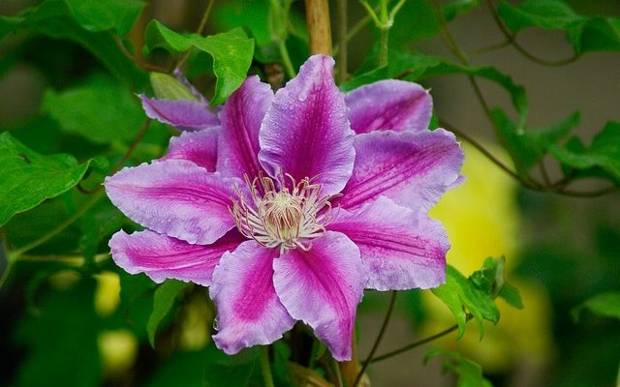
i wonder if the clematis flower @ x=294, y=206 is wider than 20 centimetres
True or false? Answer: False.
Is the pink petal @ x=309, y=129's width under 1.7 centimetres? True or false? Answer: False.
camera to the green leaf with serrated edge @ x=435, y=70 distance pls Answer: 65.4 centimetres.
